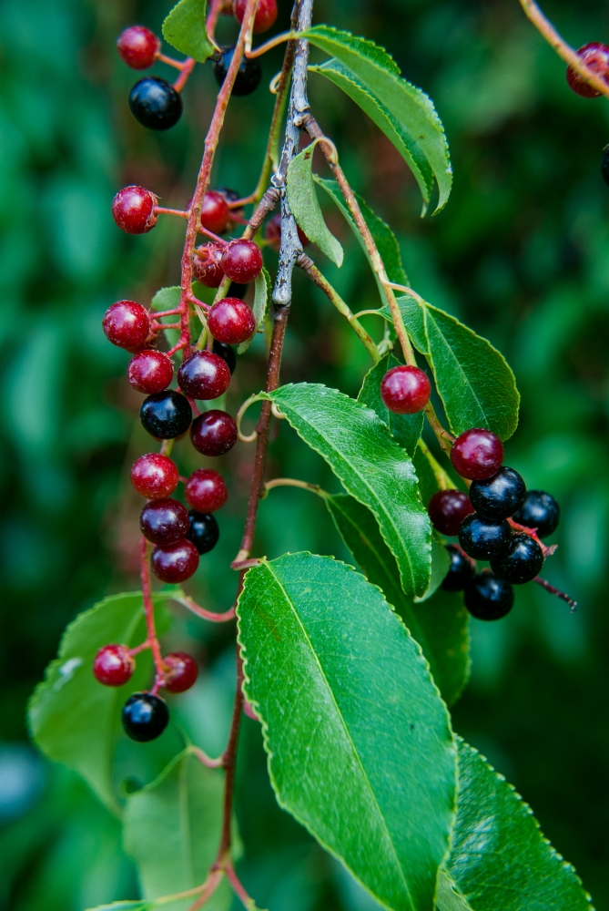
For a two-finger grasp, how wide is the berry cluster seen at x=492, y=525? In m, please. Leave out the unit.
Answer:
0.019
I'd like the distance from the camera to the unripe red cherry seen at x=477, y=455. In m, please. Leave out the unit.
Answer:
0.172
